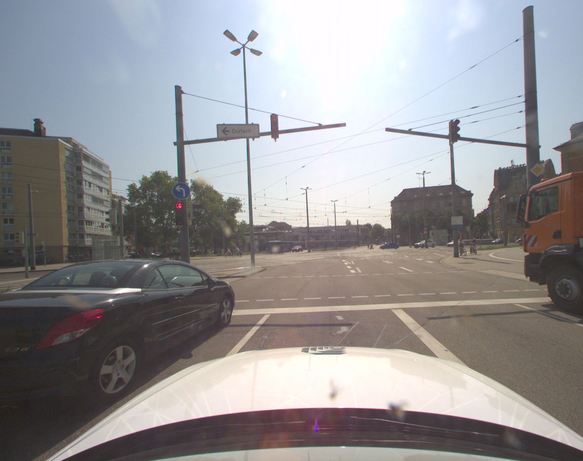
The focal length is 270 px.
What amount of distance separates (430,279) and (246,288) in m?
7.62

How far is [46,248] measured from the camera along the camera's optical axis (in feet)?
177

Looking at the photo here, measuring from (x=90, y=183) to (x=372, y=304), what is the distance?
72.6 meters

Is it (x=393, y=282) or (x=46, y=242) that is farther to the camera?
(x=46, y=242)

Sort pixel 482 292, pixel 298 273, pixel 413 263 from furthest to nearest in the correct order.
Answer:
pixel 413 263 → pixel 298 273 → pixel 482 292

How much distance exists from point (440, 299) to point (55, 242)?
218 ft

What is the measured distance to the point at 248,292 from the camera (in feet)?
30.3

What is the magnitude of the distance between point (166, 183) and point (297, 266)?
12309 millimetres

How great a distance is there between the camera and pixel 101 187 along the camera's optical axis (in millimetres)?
67795

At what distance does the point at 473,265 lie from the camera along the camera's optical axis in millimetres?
15761

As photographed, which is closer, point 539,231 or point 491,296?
point 539,231

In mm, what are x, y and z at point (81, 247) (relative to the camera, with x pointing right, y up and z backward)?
(-42849, -3646, -60466)

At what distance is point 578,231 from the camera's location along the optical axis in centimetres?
507

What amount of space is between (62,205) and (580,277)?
70.0 m

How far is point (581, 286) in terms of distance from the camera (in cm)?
479

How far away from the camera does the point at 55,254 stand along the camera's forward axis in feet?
178

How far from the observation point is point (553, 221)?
219 inches

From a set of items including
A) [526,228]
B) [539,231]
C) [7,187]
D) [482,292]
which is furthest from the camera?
[7,187]

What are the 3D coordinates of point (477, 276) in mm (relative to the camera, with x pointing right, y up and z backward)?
(8441, -2064, -11231)

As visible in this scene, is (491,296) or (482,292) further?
(482,292)

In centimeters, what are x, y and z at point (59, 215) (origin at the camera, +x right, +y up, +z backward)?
(-4214, 246, -5465)

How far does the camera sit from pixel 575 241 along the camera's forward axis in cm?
511

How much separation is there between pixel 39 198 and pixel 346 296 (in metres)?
66.2
